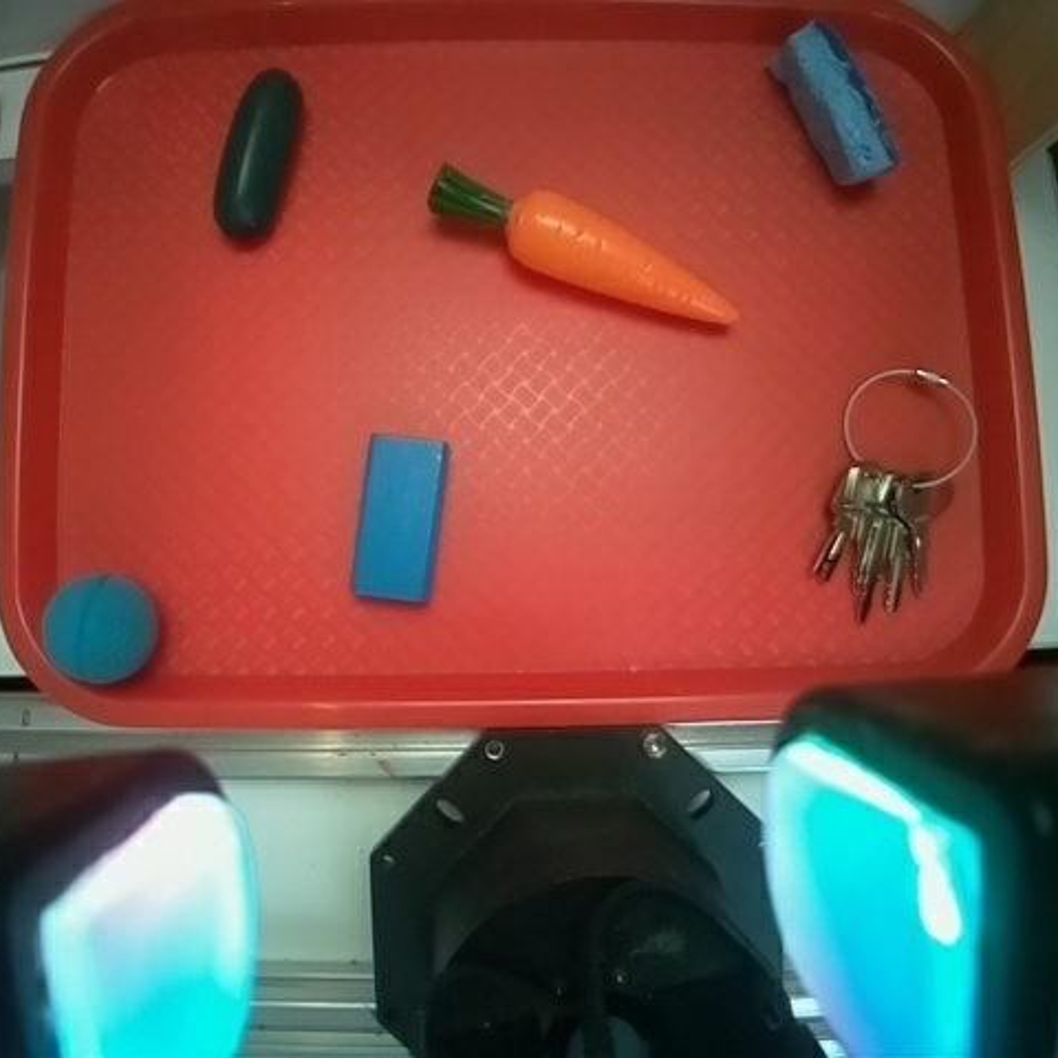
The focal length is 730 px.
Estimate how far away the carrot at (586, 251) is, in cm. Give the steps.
Actual size ≈ 12.6 cm
Edge pixels: (435, 183), (734, 319)
Apparent size = √((734 − 435)² + (319 − 183)²) = 328 px
Depth = focal length × actual size ÷ apparent size = 730 × 12.6 ÷ 328 = 28.0 cm
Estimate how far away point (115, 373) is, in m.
0.29
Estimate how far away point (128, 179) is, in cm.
29.0
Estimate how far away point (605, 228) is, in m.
0.27
